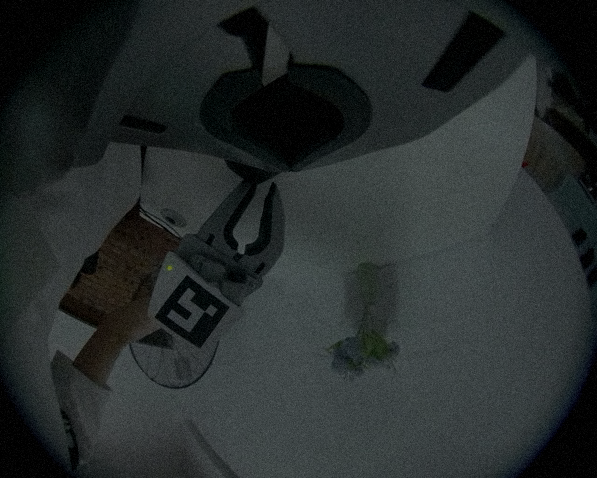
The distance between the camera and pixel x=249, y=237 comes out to 33.3 cm.
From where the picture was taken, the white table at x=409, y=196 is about 19.4 cm away.
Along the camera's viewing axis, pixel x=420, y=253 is 35.0 cm out.
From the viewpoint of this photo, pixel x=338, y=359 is 26.4 cm away.
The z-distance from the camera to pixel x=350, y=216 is 25.1 cm.
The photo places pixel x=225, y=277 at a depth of 12.8 cm.
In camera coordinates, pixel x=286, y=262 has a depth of 44.9 cm.
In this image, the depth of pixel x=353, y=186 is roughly 19.6 cm.
